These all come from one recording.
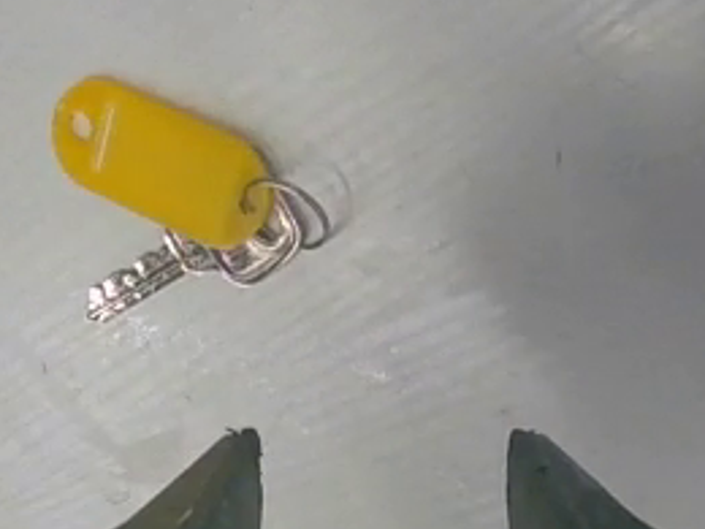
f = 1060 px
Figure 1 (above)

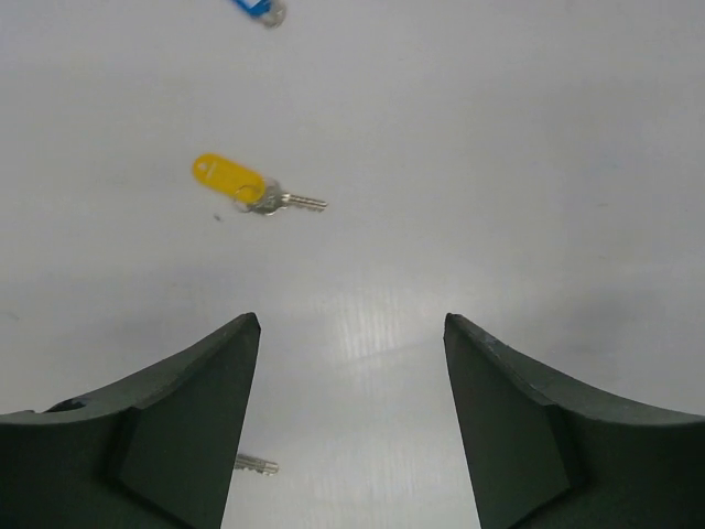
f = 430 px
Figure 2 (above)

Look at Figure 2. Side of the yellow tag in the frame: left.
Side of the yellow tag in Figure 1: left.
